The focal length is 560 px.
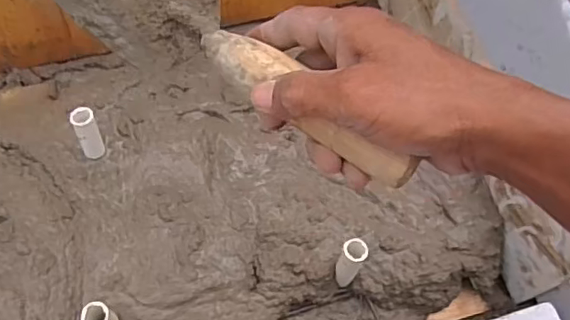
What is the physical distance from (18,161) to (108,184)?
9.8 cm

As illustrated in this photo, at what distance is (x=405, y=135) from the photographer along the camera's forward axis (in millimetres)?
242

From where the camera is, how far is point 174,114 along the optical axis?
65.1cm

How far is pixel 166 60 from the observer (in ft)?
1.16

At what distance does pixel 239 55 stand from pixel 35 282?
346 mm

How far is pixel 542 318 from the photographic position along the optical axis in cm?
51.9

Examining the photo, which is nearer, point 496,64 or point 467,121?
point 467,121

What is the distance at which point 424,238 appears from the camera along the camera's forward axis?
23.65 inches

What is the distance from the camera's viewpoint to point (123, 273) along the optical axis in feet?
1.79

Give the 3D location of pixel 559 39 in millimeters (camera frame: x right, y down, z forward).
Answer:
(348, -153, 704)

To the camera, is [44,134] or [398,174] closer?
[398,174]

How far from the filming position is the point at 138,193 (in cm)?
59.2

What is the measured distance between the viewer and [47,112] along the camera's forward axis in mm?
643

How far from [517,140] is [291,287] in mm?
376

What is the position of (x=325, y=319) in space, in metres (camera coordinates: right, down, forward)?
(0.043, 0.172, 0.596)

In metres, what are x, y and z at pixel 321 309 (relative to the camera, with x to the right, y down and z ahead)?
(0.039, 0.160, 0.597)

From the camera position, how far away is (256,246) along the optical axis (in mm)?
581

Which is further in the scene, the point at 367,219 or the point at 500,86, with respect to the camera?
the point at 367,219

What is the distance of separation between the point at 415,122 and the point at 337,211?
36.6cm

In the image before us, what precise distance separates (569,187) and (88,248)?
450 millimetres

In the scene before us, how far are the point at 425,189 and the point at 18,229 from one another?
1.404ft

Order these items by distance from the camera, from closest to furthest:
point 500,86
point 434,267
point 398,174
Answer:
point 500,86 → point 398,174 → point 434,267

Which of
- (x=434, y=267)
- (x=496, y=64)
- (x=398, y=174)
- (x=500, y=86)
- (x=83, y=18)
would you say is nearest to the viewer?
(x=500, y=86)
